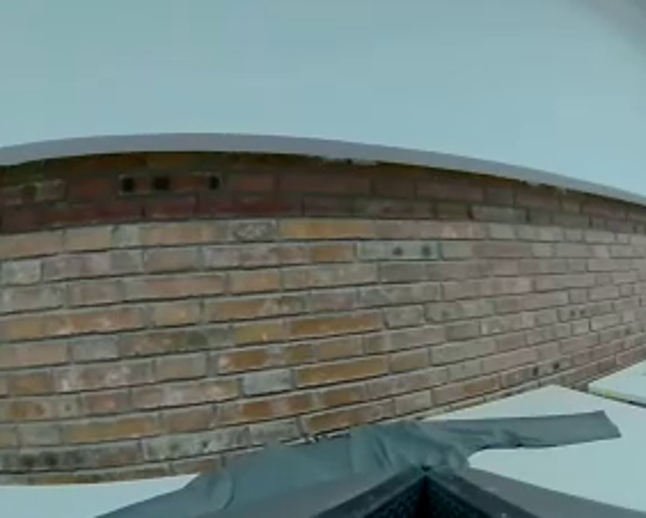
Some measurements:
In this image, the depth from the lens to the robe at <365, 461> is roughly 58 centimetres.
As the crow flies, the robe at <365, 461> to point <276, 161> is 70 centimetres.
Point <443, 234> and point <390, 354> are 37 centimetres apart.
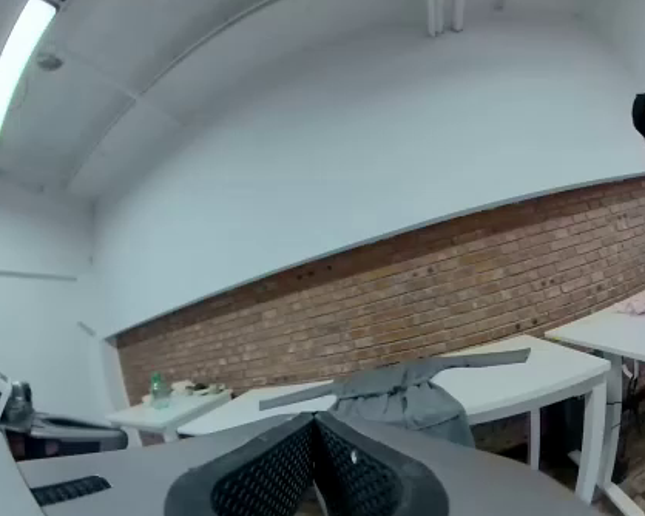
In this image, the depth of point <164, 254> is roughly 164 centimetres.
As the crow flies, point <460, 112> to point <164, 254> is 223 centimetres.
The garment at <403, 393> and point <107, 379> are 287 centimetres apart.
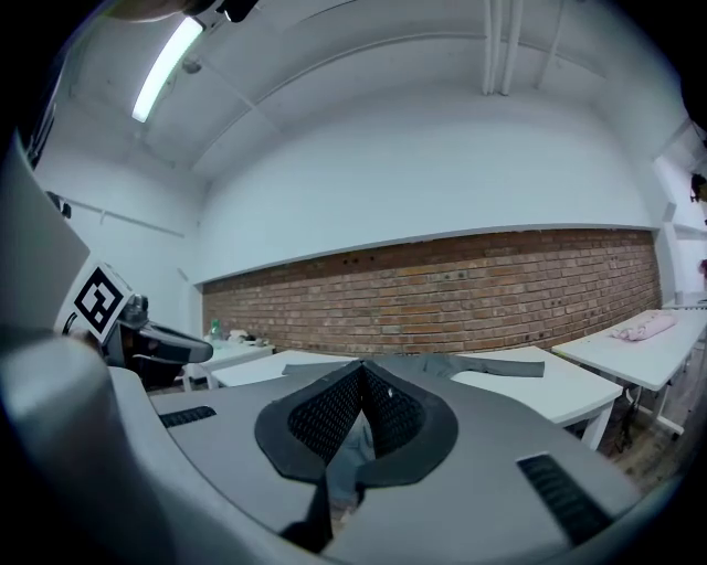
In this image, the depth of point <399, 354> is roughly 96 centimetres.
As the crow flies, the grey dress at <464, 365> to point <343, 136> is 180 centimetres.
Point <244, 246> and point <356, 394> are 173 centimetres apart.
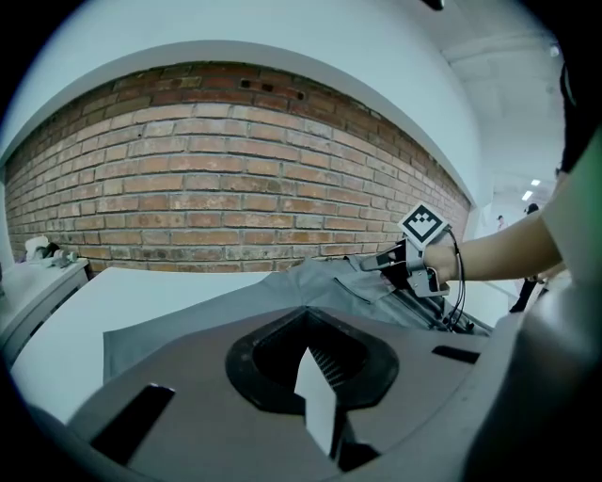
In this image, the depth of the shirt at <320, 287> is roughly 38 centimetres.
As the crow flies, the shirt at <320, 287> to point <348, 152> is 53 centimetres.
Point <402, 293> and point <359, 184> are 46 centimetres apart.
